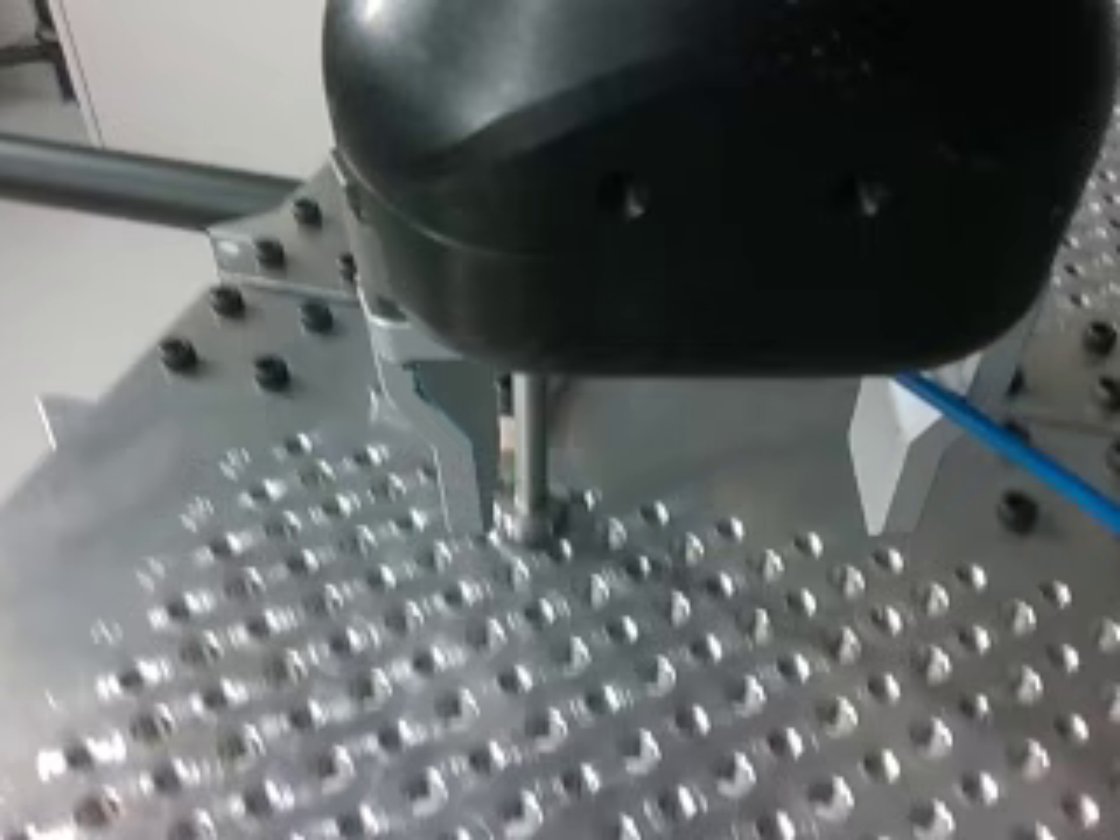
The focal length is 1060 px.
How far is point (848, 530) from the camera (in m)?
0.277
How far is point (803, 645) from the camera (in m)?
0.248
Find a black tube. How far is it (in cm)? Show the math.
Location: (120, 183)
Endpoints: (63, 205), (72, 150)
Span in the image = sqrt((72 - 63)^2 + (205 - 150)^2) = 56 px
Physical span ≈ 2.5 cm
Depth = focal length * physical span / span in the image = 1060 * 2.5 / 56 = 47.3 cm
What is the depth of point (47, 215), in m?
1.753
